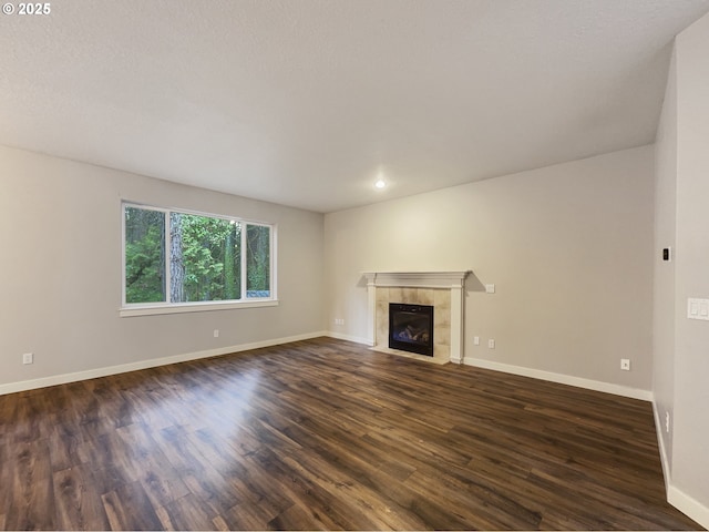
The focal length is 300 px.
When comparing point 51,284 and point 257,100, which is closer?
point 257,100

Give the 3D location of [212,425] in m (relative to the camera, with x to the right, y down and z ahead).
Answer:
(-1.23, 1.37, 2.63)

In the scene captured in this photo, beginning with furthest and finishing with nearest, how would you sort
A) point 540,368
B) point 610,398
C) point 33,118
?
point 540,368 → point 610,398 → point 33,118

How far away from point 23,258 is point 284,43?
3.85 metres

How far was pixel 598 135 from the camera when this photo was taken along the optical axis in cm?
298

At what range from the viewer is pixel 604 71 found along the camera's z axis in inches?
80.7

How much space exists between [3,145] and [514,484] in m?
5.64

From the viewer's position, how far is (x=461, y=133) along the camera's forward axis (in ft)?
9.68

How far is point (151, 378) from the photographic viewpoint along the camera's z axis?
379 centimetres

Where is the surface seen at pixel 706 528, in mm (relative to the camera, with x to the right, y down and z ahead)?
(1800, 1341, 1555)

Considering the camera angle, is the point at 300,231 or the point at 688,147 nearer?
the point at 688,147

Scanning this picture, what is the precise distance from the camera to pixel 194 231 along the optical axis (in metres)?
4.87

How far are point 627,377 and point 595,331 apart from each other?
524 mm

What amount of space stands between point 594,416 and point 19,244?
243 inches

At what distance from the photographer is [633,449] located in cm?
227

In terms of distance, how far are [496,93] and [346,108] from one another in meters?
1.16

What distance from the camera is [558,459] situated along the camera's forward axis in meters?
2.14

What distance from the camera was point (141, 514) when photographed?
1628mm

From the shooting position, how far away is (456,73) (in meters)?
2.07

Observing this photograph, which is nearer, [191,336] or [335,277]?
[191,336]

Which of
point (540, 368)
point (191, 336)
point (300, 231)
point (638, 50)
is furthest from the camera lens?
point (300, 231)

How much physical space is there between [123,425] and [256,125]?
9.43 feet

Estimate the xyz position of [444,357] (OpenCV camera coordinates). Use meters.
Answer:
(1.39, 1.41, 4.68)
